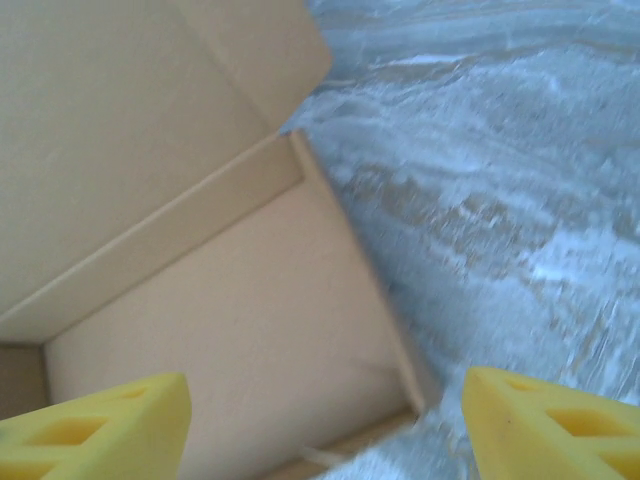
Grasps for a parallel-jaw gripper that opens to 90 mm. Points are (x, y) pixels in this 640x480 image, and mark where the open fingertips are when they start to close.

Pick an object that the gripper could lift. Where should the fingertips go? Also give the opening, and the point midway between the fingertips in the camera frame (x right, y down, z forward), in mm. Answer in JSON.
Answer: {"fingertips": [[389, 369], [442, 352]], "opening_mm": 28, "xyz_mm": [48, 62, 200]}

